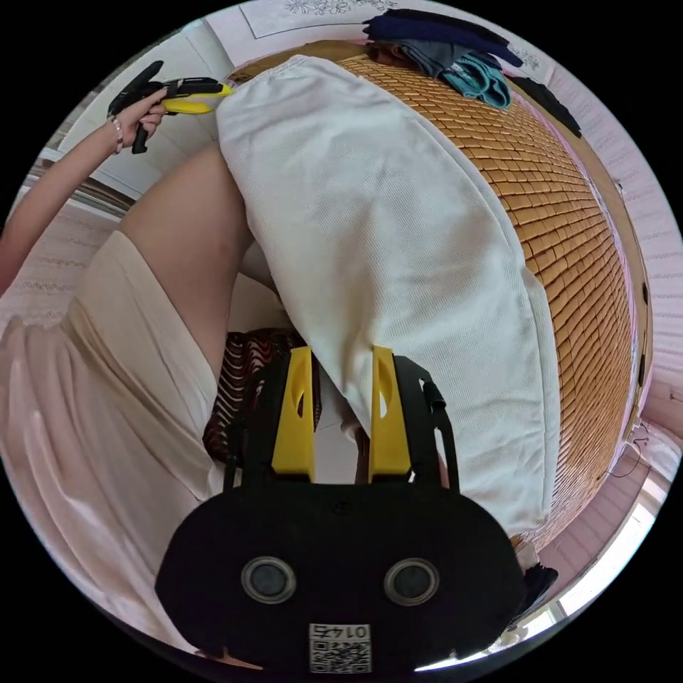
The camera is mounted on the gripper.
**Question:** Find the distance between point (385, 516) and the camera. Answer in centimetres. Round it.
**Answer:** Around 4 cm.

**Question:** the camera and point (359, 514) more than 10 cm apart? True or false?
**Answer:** False.

